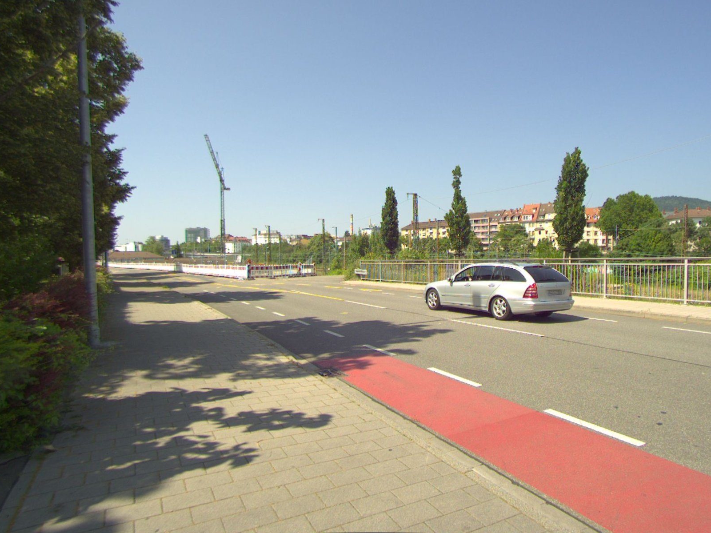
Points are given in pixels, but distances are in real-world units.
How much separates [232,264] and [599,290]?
96.7ft

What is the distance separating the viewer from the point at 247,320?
10.6 m

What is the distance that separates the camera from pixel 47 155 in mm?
6836

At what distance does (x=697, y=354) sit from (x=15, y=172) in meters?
10.1

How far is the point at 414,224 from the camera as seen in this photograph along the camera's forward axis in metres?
60.0

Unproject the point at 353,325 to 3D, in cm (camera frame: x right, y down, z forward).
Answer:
(-3, 120, 931)

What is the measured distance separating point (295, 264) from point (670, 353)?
1337 inches

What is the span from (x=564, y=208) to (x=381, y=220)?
14.0m

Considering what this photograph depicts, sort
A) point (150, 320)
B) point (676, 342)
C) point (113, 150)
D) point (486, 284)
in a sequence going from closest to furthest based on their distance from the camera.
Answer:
1. point (676, 342)
2. point (150, 320)
3. point (486, 284)
4. point (113, 150)

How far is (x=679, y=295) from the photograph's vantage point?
40.0ft

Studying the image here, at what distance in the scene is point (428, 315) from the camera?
34.2 feet

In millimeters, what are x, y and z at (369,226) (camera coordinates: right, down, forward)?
(1617, -4504, 51234)

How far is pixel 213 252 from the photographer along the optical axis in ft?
147

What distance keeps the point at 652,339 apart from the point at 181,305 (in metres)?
11.3

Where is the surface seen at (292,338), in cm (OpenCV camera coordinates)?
(-118, 129, 825)

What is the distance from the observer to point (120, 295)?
1569 centimetres

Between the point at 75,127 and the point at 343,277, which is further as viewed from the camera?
the point at 343,277

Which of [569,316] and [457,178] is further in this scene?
[457,178]

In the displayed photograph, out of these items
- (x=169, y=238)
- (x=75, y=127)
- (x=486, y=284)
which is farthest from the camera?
(x=169, y=238)

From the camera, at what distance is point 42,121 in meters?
6.89

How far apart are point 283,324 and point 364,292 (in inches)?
284

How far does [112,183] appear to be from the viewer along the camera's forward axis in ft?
56.4

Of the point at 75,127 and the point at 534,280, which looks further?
the point at 534,280
